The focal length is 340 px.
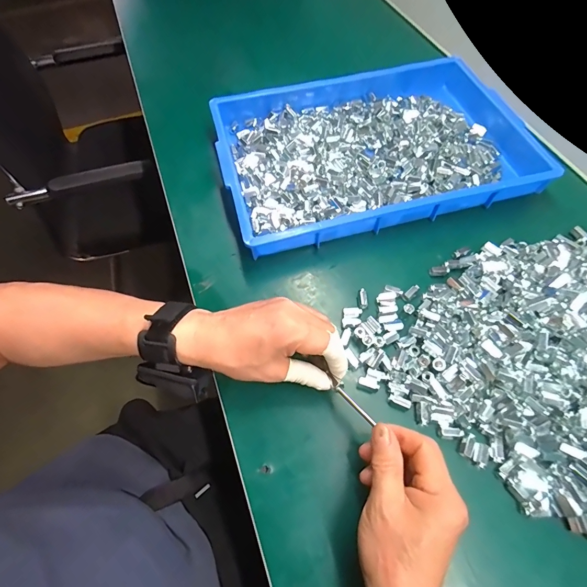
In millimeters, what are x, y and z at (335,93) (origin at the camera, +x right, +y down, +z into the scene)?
(68, -328, 556)

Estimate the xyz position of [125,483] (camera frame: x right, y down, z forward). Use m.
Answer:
(-0.195, 0.220, 0.392)

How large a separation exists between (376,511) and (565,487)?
0.589 feet

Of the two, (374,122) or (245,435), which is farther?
(374,122)

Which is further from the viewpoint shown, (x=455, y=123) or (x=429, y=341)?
(x=455, y=123)

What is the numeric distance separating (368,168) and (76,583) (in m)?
0.53

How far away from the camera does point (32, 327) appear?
286 millimetres

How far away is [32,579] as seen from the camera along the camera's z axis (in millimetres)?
217

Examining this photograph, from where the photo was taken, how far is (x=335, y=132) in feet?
1.68

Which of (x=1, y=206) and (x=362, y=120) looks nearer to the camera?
(x=362, y=120)

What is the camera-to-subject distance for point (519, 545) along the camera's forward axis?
11.54 inches

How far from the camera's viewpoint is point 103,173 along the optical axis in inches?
26.81

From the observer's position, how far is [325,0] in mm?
1084

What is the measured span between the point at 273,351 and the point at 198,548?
0.27 meters

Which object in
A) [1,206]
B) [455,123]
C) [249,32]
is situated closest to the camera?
[455,123]

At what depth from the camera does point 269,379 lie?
12.03 inches

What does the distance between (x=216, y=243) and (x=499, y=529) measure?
40.9 centimetres

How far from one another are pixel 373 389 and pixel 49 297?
12.55 inches

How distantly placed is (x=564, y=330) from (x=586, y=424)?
3.39 inches

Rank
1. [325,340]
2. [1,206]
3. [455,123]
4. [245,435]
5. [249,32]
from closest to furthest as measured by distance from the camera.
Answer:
[325,340] < [245,435] < [455,123] < [249,32] < [1,206]

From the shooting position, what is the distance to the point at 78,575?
0.25m

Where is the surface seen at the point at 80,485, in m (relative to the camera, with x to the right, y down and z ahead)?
(-0.224, 0.202, 0.355)

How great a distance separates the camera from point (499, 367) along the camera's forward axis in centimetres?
33.5
